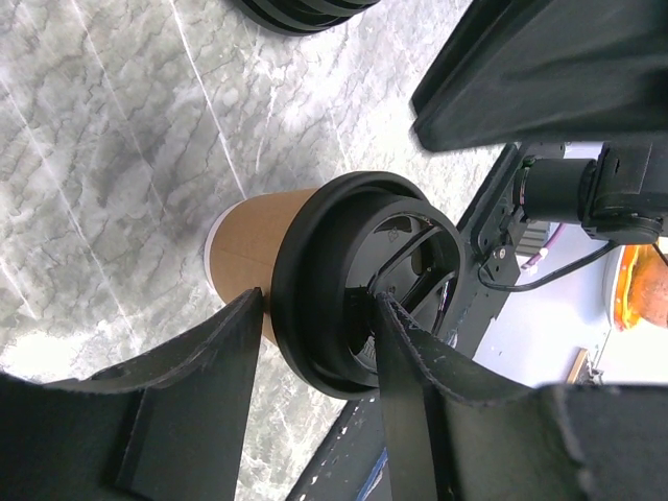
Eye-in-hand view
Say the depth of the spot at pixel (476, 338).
16.0 inches
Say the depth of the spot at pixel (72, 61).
6.2 inches
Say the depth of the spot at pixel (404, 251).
5.6 inches
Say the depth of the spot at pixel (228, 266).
7.0 inches
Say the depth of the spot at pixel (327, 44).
9.4 inches
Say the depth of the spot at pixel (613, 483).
1.1 inches
